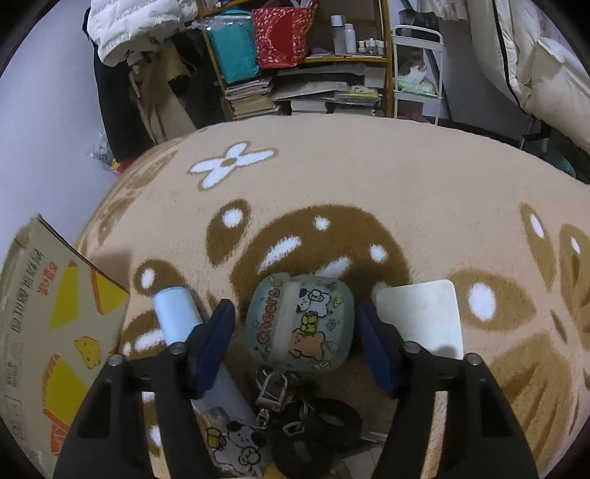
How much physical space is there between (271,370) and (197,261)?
3.97 inches

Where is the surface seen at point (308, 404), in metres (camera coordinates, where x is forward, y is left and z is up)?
(0.094, -0.007, -0.081)

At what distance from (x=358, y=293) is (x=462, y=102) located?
1315 millimetres

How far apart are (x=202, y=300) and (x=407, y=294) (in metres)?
0.130

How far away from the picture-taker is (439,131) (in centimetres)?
23.7

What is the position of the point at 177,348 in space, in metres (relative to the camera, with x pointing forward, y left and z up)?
(0.072, 0.044, -0.039)

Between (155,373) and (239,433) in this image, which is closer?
(155,373)

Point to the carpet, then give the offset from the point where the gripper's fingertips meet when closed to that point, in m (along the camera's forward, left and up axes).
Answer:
[369, 177], offset (0.061, -0.065, 0.097)

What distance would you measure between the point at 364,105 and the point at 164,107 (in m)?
0.843

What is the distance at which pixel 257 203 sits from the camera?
0.188 m

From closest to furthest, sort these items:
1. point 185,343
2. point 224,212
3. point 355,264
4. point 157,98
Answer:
point 185,343, point 355,264, point 224,212, point 157,98

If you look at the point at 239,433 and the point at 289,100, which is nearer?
the point at 239,433

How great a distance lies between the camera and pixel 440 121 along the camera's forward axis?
89.8cm

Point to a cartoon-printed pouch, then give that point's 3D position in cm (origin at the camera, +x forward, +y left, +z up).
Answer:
(299, 321), at (10.5, -0.2, -3.7)

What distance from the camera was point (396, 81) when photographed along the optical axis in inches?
24.89

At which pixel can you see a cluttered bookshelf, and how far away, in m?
[302,74], 0.743 m

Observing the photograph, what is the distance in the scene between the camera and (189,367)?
6.6 cm

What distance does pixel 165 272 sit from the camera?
0.539 feet

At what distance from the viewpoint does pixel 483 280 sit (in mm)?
118

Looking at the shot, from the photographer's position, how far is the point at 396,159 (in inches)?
7.97
